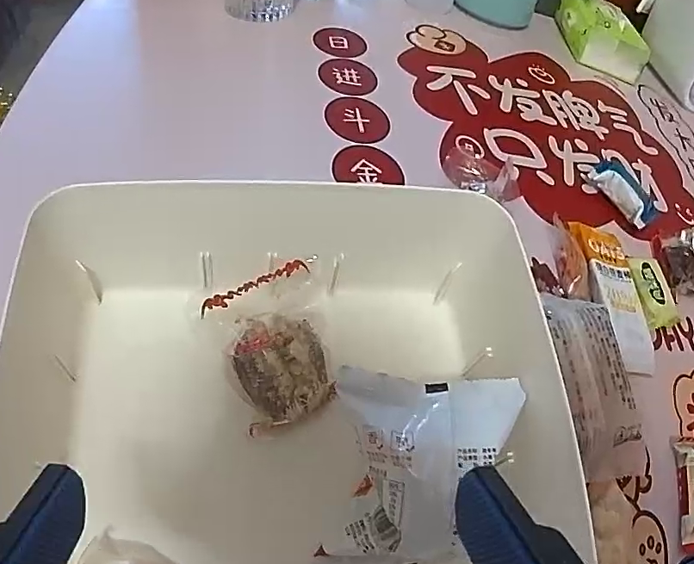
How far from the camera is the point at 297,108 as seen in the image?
0.43 meters

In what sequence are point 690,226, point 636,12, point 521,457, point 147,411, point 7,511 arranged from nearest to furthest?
point 7,511 < point 521,457 < point 147,411 < point 690,226 < point 636,12

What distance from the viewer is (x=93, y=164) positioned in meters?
0.36

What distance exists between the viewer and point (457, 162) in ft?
1.41

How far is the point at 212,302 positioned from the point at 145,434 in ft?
0.29

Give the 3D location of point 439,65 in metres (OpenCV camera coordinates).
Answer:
(0.103, -0.227, 0.521)

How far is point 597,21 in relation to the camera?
0.58m

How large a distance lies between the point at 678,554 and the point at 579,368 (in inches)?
6.23

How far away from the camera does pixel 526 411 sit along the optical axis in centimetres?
24.2

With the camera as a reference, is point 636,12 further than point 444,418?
Yes

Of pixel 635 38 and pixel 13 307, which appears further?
pixel 635 38

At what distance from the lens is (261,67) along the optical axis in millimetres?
465

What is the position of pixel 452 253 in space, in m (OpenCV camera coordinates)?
(0.062, -0.017, 0.305)

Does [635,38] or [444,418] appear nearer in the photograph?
[444,418]

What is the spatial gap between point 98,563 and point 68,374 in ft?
0.34

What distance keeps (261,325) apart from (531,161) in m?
0.31

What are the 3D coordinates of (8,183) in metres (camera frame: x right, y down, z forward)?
(-0.253, -0.081, 0.339)

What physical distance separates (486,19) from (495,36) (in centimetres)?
3.3

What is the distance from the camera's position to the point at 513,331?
0.857 ft

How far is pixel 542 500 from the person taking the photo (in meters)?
0.22

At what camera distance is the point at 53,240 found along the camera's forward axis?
0.24m

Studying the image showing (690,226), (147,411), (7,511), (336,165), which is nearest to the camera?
(7,511)

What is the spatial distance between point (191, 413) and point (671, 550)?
0.32 m
